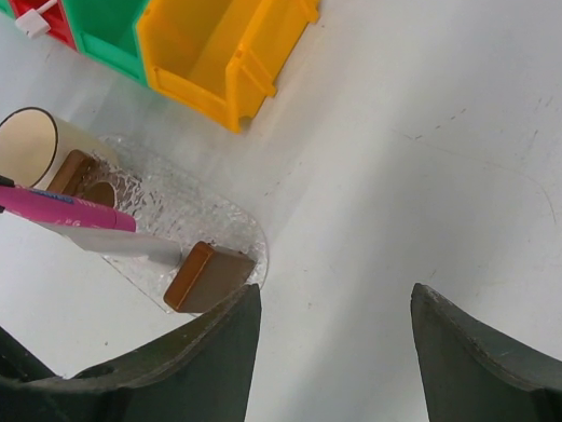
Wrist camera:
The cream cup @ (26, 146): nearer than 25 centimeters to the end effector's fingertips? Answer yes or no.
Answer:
no
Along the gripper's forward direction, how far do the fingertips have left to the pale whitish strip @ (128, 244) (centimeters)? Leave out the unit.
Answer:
11.0
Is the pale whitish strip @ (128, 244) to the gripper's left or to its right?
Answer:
left
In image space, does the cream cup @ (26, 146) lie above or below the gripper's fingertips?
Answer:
above
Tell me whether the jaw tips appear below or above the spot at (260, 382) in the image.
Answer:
above
